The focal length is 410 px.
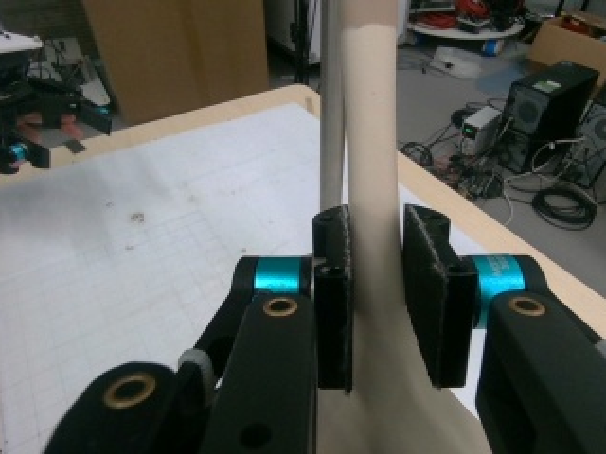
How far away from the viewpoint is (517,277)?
75 millimetres

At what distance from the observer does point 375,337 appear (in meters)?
0.097

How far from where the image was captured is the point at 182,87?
1987 mm

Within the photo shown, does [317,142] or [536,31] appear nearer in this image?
[317,142]

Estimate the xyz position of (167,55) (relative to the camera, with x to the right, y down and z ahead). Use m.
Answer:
(-0.595, -0.760, 1.868)

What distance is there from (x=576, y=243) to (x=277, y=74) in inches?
70.11

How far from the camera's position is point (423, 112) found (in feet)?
6.859

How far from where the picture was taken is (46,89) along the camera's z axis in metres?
0.469

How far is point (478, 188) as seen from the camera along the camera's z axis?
156.6 cm

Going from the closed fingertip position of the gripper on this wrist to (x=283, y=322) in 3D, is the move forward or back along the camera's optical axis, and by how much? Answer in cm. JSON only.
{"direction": "back", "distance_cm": 4.9}

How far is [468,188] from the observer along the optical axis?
1575 millimetres

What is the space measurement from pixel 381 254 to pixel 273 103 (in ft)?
2.442

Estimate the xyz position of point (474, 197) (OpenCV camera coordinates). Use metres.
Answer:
(0.670, -0.115, 1.558)

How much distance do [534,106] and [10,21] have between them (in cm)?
245.4

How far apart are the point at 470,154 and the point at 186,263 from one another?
154.6 cm

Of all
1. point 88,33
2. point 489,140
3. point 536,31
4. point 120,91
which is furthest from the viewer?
point 536,31

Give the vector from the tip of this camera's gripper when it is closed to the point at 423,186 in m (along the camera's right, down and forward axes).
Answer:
(0.158, -0.066, 0.475)

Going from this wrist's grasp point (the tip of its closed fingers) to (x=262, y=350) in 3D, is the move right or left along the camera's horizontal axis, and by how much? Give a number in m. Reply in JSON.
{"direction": "left", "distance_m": 0.023}

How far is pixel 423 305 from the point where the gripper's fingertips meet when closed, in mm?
30

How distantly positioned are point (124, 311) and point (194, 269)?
82 millimetres

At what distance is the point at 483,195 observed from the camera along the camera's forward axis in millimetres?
1568

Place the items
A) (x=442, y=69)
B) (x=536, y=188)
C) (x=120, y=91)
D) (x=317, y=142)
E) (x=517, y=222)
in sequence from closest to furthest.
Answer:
(x=317, y=142)
(x=517, y=222)
(x=536, y=188)
(x=120, y=91)
(x=442, y=69)

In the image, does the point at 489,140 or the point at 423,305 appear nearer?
the point at 423,305

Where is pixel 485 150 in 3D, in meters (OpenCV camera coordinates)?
(0.796, -0.334, 1.730)

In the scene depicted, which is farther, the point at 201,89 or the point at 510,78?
the point at 510,78

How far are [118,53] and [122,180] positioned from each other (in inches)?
57.70

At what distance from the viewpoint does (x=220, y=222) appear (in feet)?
1.760
